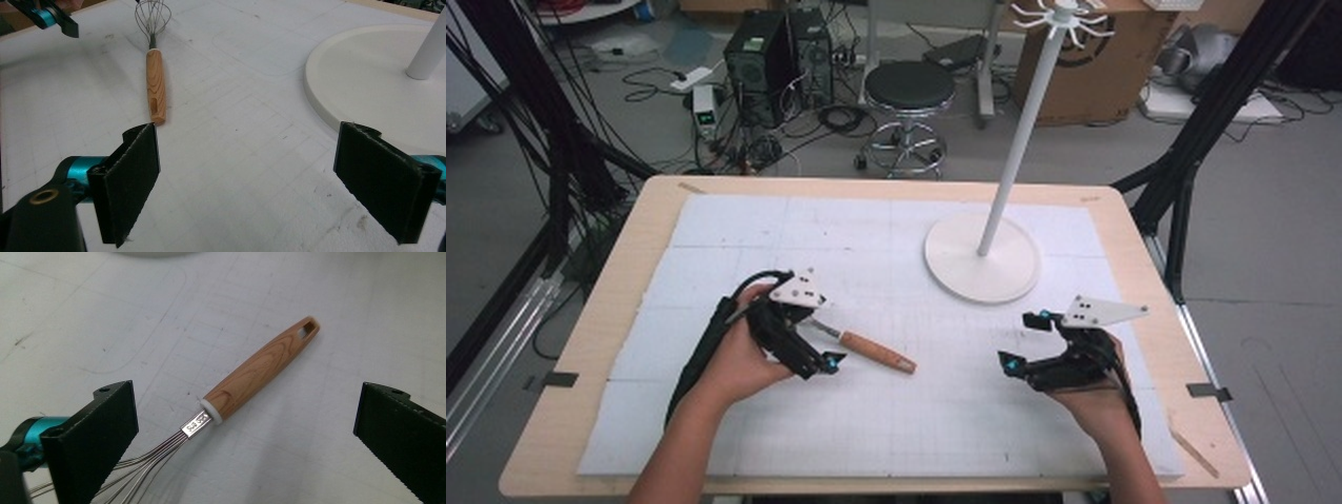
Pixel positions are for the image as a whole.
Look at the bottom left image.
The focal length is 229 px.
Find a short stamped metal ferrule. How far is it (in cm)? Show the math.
Location: (197, 423)
Edge pixels: (185, 433), (207, 413)
Span in pixels = √((207 − 185)² + (433 − 413)²) = 30 px
True span ≈ 2.0 cm
Depth = focal length × true span / span in pixels = 229 × 2.0 / 30 = 15.3 cm
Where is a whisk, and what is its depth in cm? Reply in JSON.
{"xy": [221, 409], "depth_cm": 14.7}
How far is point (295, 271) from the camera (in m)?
0.242
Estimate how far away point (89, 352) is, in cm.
19.2
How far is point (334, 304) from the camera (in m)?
0.220
